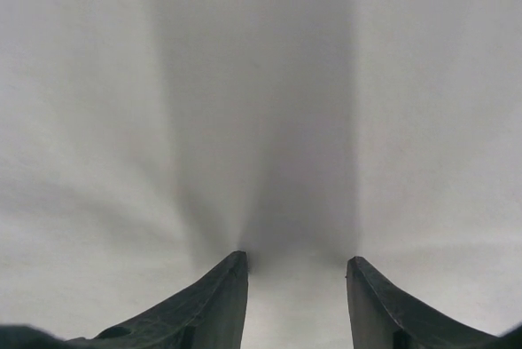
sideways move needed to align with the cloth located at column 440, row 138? That's 5.0 cm to the right.
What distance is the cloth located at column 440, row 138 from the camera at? It's 13.2 cm away.
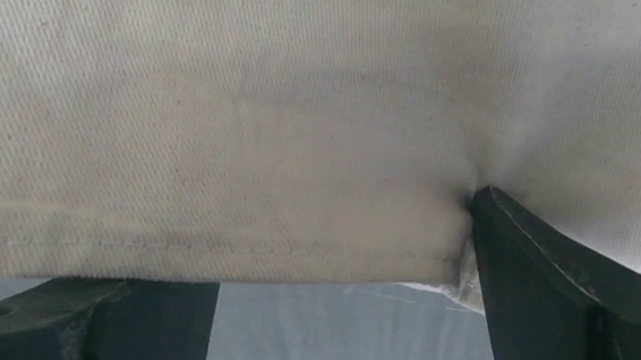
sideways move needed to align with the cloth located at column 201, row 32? That's 2.9 cm to the left.
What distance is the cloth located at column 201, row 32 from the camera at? It's 11.4 cm away.
